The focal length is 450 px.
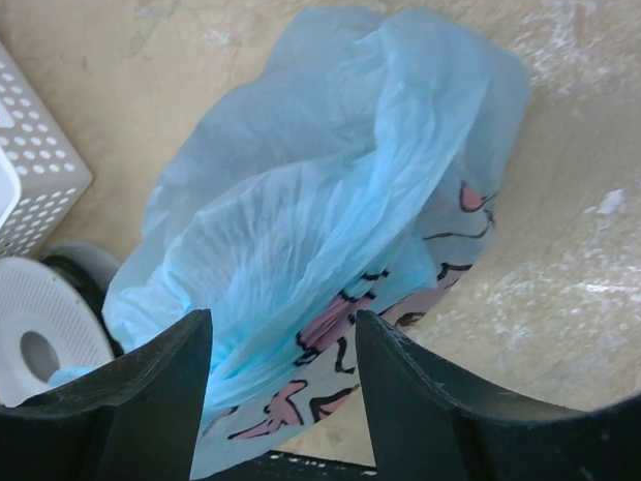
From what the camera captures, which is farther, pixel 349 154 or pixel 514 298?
pixel 514 298

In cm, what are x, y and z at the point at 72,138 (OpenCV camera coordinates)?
(-23.3, -9.6, 40.4)

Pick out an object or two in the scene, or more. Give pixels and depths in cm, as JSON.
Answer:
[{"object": "bag", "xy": [327, 197], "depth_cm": 15.3}]

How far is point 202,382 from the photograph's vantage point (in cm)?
12.3

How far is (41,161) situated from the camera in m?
0.359

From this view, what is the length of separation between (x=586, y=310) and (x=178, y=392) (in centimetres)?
27.3

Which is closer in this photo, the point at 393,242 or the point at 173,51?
the point at 393,242

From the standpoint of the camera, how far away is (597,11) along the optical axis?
9.87 inches

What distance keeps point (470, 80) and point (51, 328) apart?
39.5 centimetres

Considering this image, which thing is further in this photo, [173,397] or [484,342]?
[484,342]

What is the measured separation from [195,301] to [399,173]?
9.0 centimetres

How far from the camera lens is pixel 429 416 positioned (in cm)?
7.3

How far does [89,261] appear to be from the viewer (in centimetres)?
42.9

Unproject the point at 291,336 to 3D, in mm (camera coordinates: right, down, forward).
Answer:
(-11, 33, 156)

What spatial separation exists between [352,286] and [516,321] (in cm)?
19.8

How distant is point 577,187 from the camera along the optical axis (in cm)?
27.4

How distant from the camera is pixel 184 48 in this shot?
0.342 meters

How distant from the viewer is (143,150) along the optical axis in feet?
1.244
